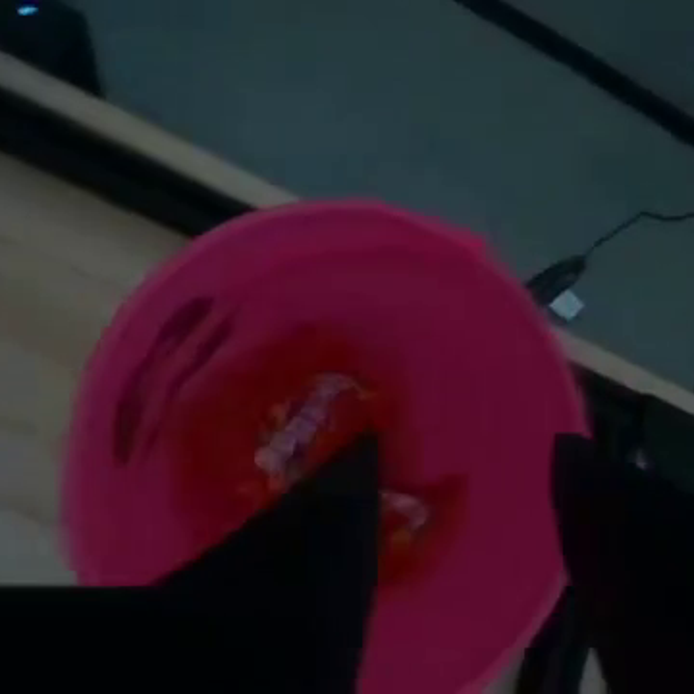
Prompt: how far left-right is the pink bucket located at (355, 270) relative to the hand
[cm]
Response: Maybe 3.1 cm left.

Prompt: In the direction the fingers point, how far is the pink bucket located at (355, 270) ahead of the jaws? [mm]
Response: I'd say 118 mm.

